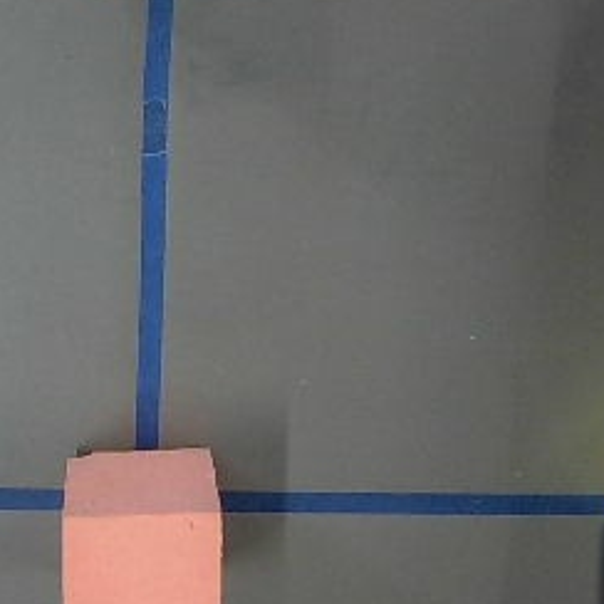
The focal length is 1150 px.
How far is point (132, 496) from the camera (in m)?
0.456
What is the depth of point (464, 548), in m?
0.510
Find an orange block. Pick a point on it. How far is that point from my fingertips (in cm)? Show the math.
Where the fingertips would meet: at (243, 555), depth ≈ 16.0 cm
Orange block: at (139, 530), depth ≈ 44.1 cm
Ahead = object depth − fingertip depth = 44.1 − 16.0 = 28.1 cm
Right of the fingertips ≈ -1.9 cm
Down from the fingertips ≈ 9.2 cm
Straight-line distance = √(ahead² + right² + down²) = √(28.1² + (-1.9)² + 9.2²) = 29.6 cm
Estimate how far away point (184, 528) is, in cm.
44.2
